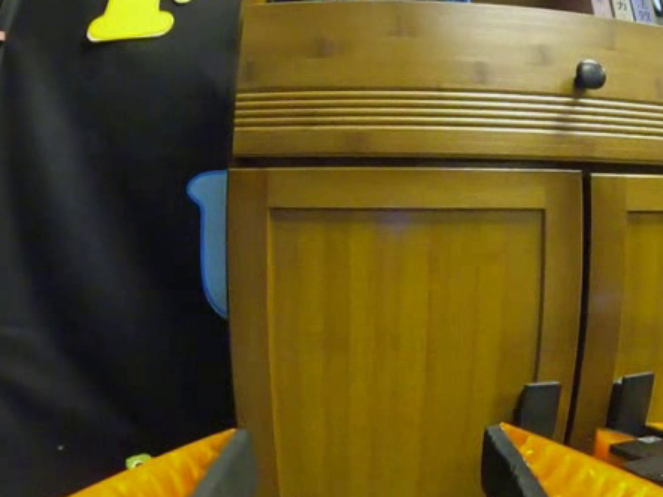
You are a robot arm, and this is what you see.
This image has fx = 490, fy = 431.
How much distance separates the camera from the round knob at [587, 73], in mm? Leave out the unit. 315
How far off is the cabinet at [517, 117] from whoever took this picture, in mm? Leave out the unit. 339
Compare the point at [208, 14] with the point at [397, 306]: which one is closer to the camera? point at [397, 306]
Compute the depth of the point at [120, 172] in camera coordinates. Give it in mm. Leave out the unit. 801
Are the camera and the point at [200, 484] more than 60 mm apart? yep
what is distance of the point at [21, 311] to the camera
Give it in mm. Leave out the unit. 794
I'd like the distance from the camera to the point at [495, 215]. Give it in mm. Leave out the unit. 355
